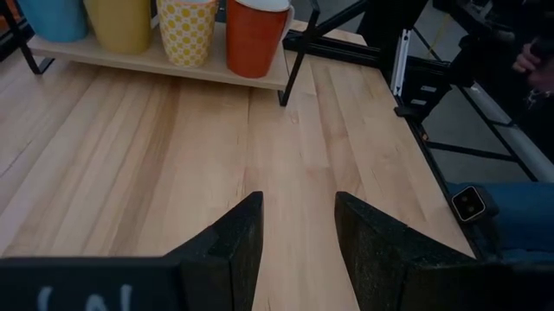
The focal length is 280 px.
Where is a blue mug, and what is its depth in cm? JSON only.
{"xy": [56, 16], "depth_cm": 40.0}
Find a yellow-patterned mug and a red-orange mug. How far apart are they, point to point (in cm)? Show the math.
Yellow-patterned mug: at (187, 16), depth ≈ 38.9 cm
Red-orange mug: at (260, 18), depth ≈ 38.7 cm
Gap across the image ≈ 10.3 cm
Depth gap = 38.9 − 38.7 = 0.2 cm
Straight-line distance = √(gap across the image² + depth gap²) = √(10.3² + 0.2²) = 10.3 cm
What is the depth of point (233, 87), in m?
0.524
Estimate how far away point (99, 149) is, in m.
0.368
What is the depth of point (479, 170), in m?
1.933
